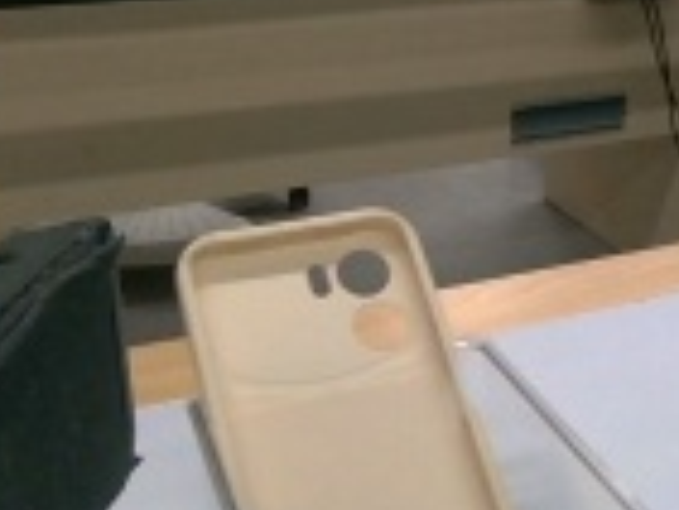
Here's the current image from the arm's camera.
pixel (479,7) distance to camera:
1.6 m
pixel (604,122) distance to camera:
1.7 m
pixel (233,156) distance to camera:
1.6 m
